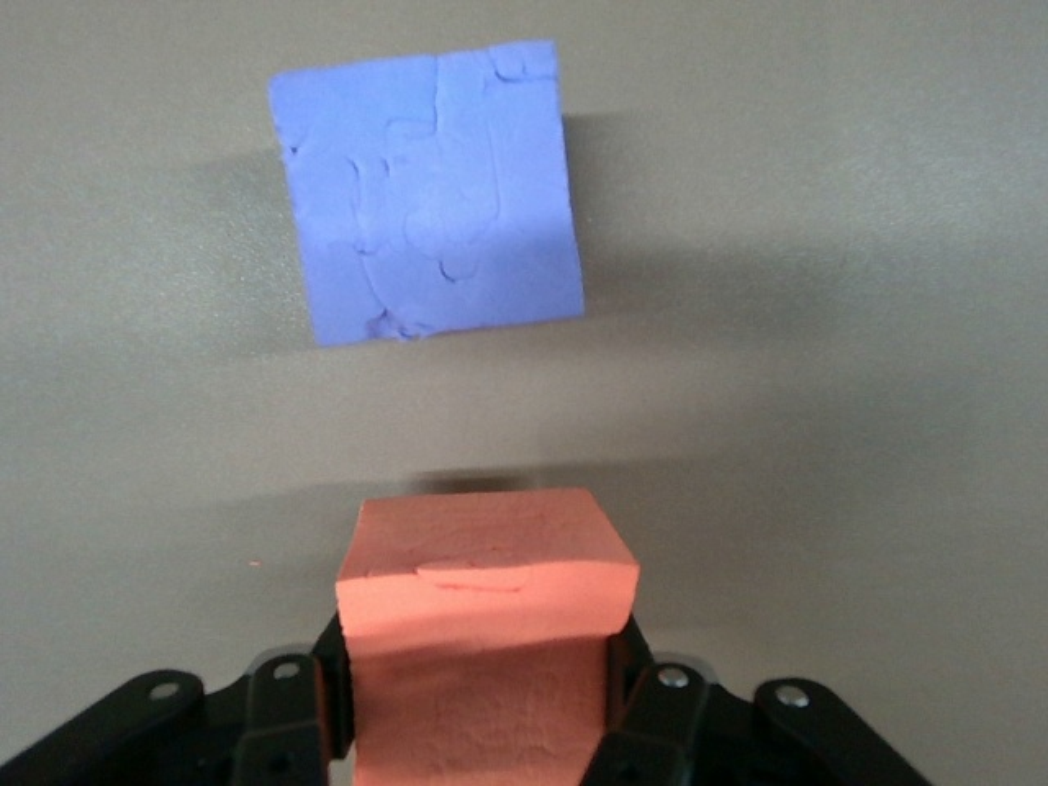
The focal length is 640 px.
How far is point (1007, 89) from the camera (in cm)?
19.1
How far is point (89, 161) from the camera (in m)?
0.185
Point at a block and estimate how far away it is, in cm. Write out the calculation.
Position in the image: (428, 167)
Opposite edges: (293, 212), (567, 177)
Span in pixels = sqrt((567 - 293)^2 + (212 - 177)^2) = 276 px
Physical span: about 5.9 cm
Distance = focal length * physical span / span in pixels = 640 * 5.9 / 276 = 13.7 cm
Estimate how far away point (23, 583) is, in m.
0.207
